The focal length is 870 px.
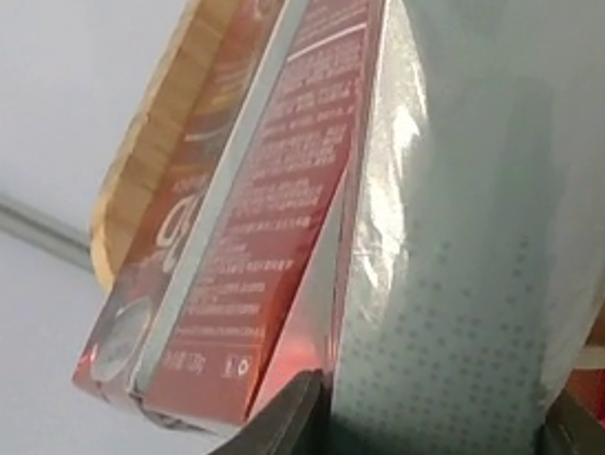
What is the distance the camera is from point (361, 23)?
0.22 metres

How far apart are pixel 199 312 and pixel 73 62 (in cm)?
42.1

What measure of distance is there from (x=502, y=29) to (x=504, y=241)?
0.03 meters

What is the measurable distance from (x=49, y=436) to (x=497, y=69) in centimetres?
93.8

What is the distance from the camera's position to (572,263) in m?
0.11

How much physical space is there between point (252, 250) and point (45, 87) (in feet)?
1.61

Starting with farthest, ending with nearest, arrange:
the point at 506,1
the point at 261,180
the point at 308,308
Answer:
the point at 261,180, the point at 308,308, the point at 506,1

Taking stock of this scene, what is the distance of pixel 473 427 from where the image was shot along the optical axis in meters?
0.12

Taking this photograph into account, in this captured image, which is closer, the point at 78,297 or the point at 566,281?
the point at 566,281

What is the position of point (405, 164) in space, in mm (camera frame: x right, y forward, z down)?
(14, 113, -8)

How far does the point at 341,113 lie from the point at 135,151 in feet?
0.36

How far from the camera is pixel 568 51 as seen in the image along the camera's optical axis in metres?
0.11

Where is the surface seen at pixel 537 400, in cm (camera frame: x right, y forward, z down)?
(3.2, 11.3, 2.3)

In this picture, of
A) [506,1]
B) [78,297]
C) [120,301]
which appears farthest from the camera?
[78,297]

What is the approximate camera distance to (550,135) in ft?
0.35

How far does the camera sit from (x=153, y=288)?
9.93 inches

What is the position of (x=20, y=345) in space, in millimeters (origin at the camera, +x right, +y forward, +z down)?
(-294, 961, 126)

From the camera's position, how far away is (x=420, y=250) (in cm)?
11.5

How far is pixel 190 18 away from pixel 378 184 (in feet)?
0.70

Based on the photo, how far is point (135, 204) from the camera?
0.29 m

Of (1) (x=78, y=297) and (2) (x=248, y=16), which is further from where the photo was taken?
(1) (x=78, y=297)

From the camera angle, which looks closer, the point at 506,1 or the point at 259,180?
the point at 506,1

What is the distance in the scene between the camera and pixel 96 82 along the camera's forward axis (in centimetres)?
61.7
